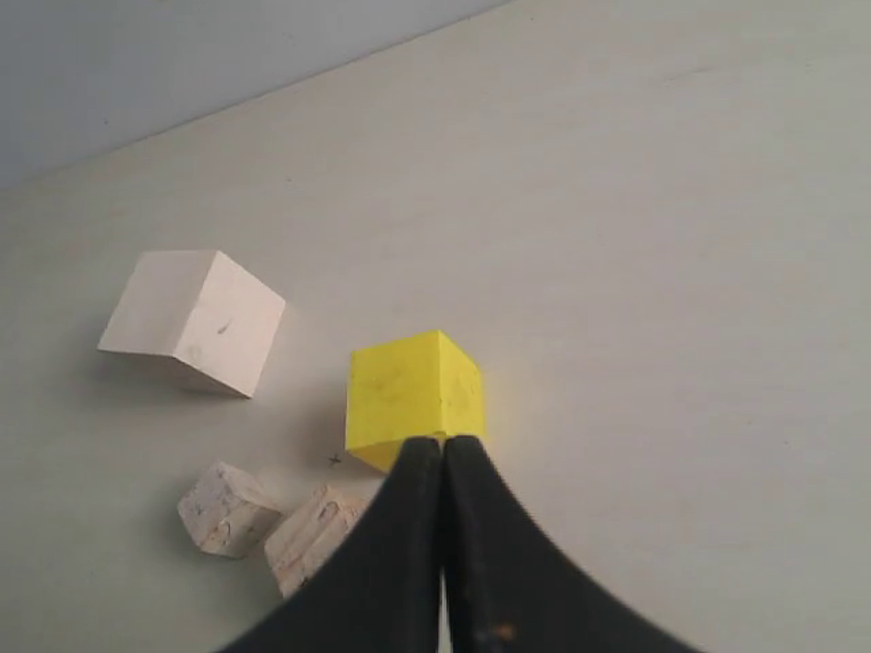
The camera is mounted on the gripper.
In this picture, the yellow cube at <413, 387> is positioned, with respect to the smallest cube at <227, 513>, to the right.
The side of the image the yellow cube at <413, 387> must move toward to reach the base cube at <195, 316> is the left.
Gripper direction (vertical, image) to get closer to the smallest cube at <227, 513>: down.
